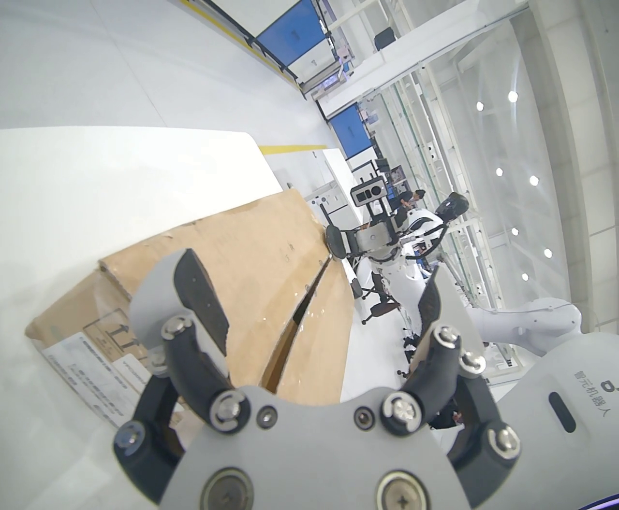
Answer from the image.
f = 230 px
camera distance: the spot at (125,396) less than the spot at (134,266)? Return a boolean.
false
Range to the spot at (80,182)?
0.248 m
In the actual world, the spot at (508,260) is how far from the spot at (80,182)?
7.482 m
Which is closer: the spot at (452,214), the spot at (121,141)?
the spot at (121,141)
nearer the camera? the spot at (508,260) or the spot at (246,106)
the spot at (246,106)
